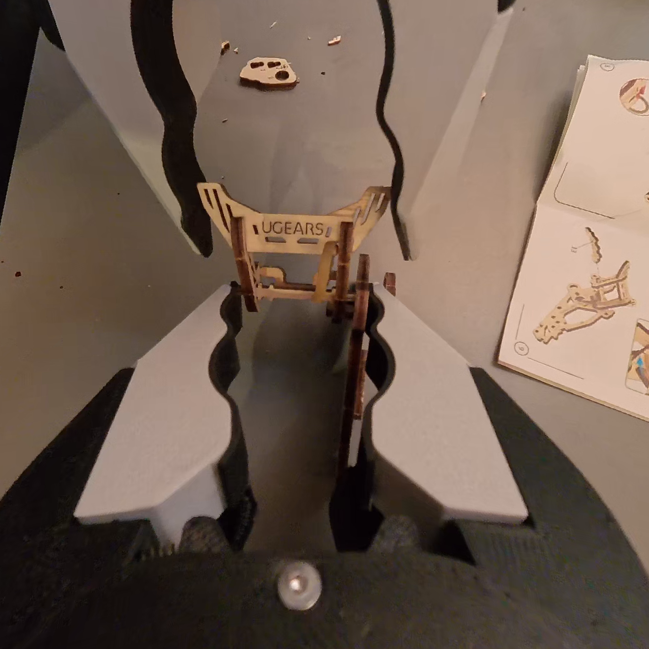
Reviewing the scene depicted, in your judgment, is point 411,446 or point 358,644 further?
point 411,446

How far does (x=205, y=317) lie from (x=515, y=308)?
140 millimetres

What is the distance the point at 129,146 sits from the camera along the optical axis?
0.098 meters

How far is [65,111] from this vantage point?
0.207 metres

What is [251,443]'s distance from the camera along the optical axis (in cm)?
15.6

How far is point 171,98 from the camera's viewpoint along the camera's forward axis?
93 mm

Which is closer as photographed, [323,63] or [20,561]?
[20,561]

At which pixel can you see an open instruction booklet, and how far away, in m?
[635,261], 0.185 m

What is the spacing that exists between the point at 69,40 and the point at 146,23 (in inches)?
0.70

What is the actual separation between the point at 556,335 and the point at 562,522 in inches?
5.18

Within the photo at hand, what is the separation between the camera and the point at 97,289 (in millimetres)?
175

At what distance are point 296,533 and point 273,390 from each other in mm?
56

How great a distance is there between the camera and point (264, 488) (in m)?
0.151

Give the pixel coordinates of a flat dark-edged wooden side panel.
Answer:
(357, 364)

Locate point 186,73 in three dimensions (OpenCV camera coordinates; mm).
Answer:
(-40, -73, 108)

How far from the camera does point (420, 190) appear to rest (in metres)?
0.095

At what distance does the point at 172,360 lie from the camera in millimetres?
91

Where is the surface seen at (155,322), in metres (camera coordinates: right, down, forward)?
(-0.079, -0.001, 0.171)
